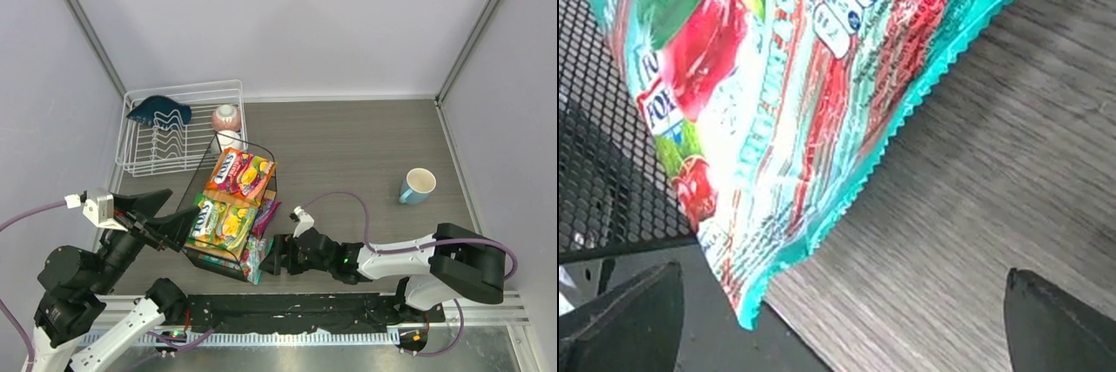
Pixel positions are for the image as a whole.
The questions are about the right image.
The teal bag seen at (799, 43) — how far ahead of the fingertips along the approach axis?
1.7in

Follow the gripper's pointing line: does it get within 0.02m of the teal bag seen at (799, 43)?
nope

